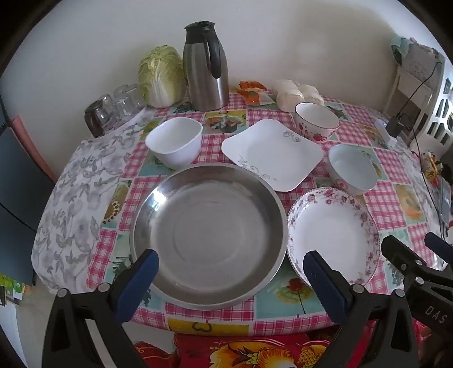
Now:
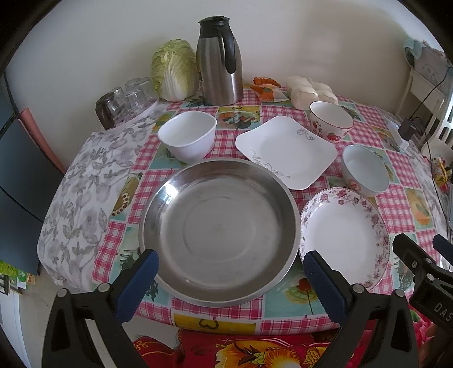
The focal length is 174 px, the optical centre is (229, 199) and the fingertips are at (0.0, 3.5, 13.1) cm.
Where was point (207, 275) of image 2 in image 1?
[199, 279]
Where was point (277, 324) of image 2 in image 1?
[270, 325]
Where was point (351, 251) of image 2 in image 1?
[341, 249]
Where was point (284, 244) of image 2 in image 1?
[273, 246]
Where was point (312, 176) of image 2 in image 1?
[299, 177]
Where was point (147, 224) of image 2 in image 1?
[137, 231]
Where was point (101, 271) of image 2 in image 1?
[95, 279]
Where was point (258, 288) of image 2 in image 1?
[249, 289]
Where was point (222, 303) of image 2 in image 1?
[214, 306]
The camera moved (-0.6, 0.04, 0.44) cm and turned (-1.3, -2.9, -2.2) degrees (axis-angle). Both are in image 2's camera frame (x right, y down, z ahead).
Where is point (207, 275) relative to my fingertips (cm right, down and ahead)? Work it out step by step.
In image 1: (199, 279)
Lens distortion: small
Without the rotation = (199, 279) rotated by (1.3, 2.9, 2.2) degrees = (205, 273)
Shift in x = 205 - 207 = -2 px, too small to triangulate
Depth by eye ≈ 22.7 cm
Right of the camera ≈ -3.0 cm
Down from the camera ≈ 10.8 cm
Offset = (right, down, depth) - fingertips = (-3.0, 10.8, 22.7) - (0.0, 3.5, 13.1) = (-3.0, 7.3, 9.6) cm
Between the fingers? no
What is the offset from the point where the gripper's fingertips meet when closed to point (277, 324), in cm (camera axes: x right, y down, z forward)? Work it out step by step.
In image 1: (270, 325)
Lens distortion: too large to triangulate
Depth by eye ≈ 18.0 cm
Right of the camera ≈ 6.5 cm
Down from the camera ≈ 16.7 cm
Offset = (right, down, depth) - fingertips = (6.5, 16.7, 18.0) - (0.0, 3.5, 13.1) = (6.5, 13.2, 4.9) cm
Between the fingers? no
